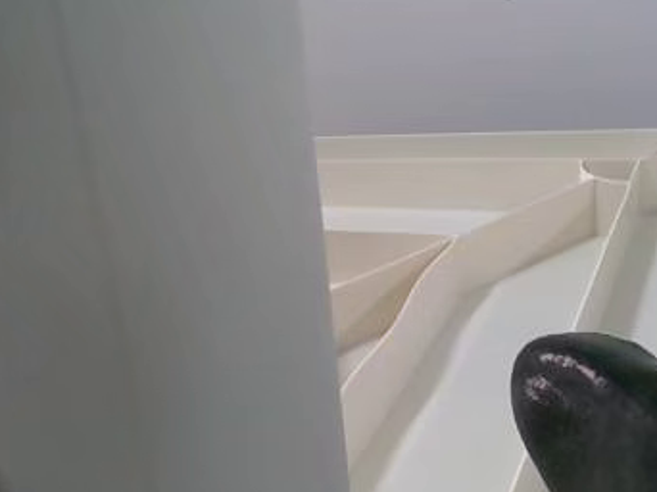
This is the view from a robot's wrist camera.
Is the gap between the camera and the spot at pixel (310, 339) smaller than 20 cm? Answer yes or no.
yes
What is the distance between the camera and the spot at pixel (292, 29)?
about 6.6 cm
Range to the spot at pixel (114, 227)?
about 5.8 cm
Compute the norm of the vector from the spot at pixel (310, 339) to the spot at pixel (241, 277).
about 1.1 cm
